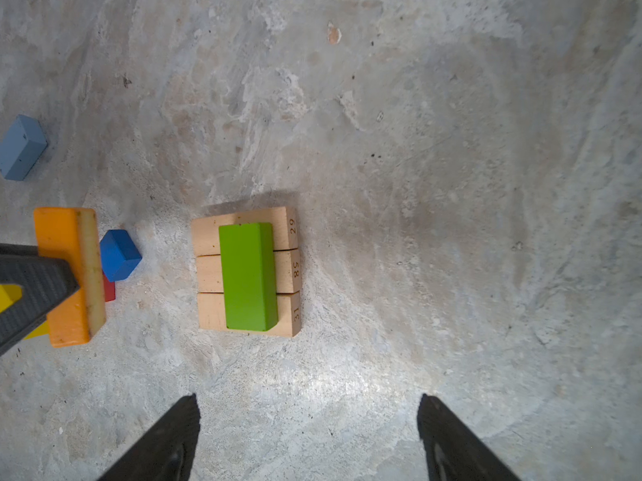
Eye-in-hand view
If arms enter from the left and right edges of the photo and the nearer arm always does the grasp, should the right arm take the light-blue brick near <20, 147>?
no
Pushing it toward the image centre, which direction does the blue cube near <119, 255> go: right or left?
right
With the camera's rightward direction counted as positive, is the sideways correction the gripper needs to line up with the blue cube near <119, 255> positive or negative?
negative
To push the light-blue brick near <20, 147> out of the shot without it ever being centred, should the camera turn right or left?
right
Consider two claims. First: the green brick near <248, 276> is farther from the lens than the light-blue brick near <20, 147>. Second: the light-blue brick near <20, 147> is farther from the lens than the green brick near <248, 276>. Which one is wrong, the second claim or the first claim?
the first claim
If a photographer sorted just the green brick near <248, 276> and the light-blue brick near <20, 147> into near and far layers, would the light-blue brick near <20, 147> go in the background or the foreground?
the background
